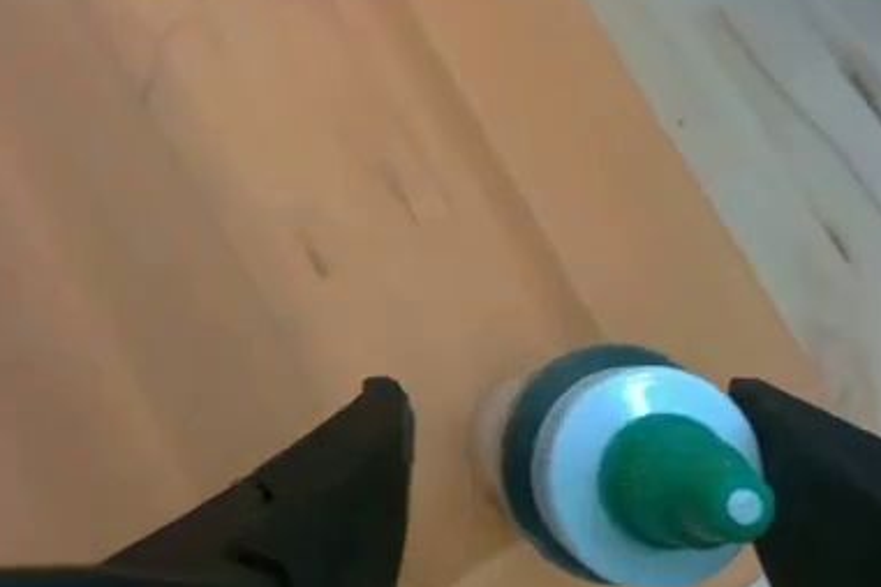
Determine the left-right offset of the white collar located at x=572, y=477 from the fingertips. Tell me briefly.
0.2 centimeters left.
